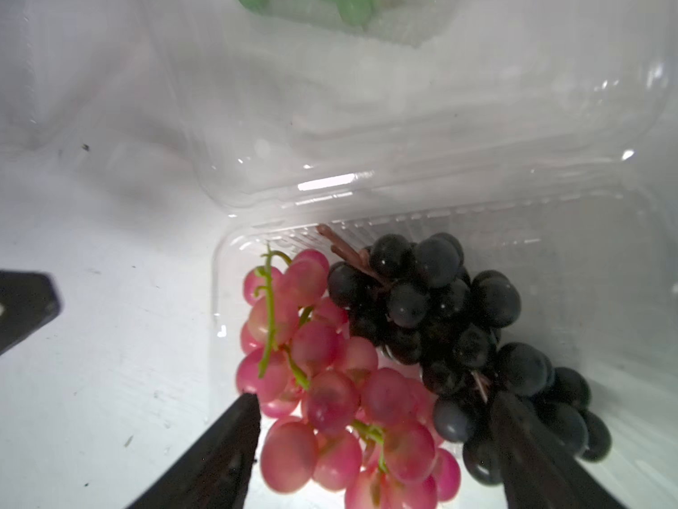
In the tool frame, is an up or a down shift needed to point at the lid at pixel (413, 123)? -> up
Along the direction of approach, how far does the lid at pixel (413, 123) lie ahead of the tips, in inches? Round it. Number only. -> 5
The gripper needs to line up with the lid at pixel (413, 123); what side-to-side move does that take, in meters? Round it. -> right 0.02
